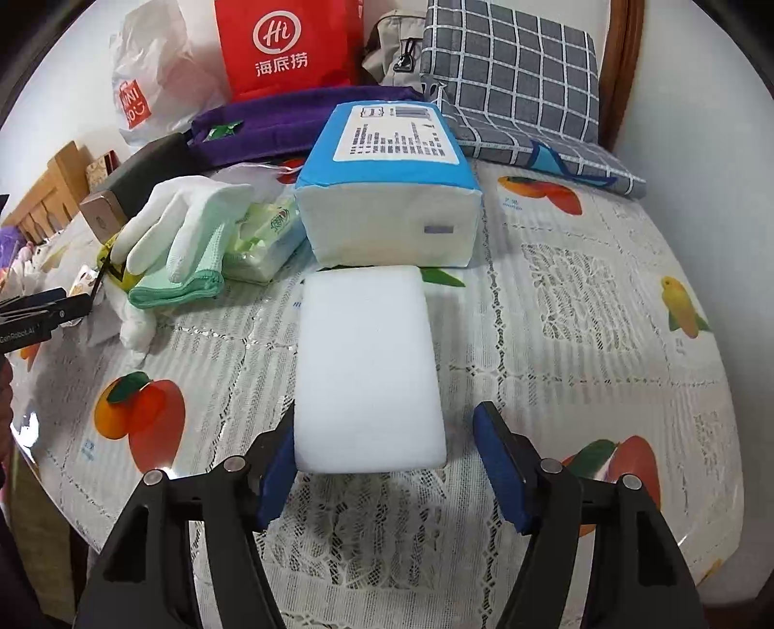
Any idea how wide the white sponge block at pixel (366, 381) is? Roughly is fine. roughly 5 centimeters
